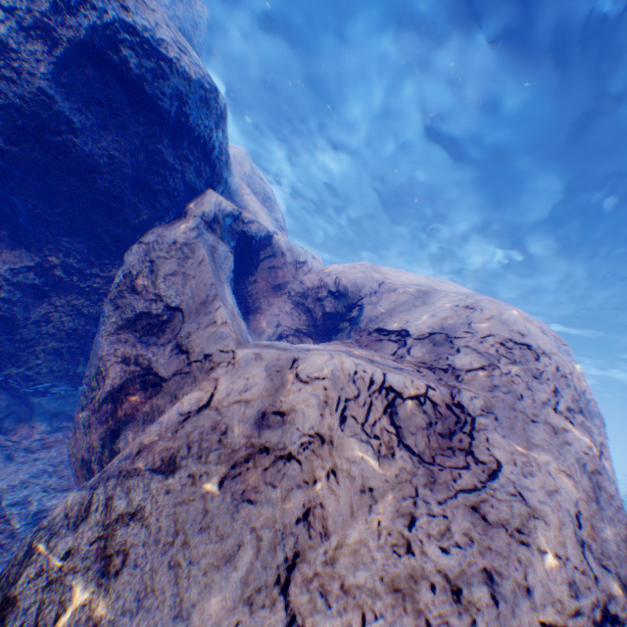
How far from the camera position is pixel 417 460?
2625mm

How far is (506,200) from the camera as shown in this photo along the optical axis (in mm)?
11586

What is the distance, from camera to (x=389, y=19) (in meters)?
7.92

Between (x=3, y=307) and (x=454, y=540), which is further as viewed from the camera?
(x=3, y=307)

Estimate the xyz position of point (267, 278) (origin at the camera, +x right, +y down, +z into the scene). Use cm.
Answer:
(-80, -61, 548)

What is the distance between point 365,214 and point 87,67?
1426cm

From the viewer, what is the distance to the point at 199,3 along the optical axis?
25.8 ft

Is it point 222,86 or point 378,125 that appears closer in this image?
point 378,125

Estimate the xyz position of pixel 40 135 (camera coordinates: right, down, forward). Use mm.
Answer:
(-2998, -1954, 3445)

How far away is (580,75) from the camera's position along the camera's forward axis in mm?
7324

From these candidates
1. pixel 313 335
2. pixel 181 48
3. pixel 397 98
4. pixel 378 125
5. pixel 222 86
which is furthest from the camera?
pixel 222 86

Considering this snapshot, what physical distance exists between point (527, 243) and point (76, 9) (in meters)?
15.2

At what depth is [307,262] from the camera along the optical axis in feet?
20.1

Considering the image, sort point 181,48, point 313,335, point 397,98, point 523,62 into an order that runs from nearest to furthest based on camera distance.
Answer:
1. point 181,48
2. point 313,335
3. point 523,62
4. point 397,98

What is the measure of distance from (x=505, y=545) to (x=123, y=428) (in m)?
3.33

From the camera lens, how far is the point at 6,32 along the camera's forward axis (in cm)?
305

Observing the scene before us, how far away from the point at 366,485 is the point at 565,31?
9920 mm

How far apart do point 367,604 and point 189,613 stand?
979mm

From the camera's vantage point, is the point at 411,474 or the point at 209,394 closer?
the point at 411,474

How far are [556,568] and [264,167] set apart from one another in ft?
57.9

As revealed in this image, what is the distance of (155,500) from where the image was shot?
2.10 m

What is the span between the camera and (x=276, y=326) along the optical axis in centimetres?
530

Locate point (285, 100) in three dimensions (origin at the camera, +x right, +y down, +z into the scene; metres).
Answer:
(-1.05, -7.98, 11.74)
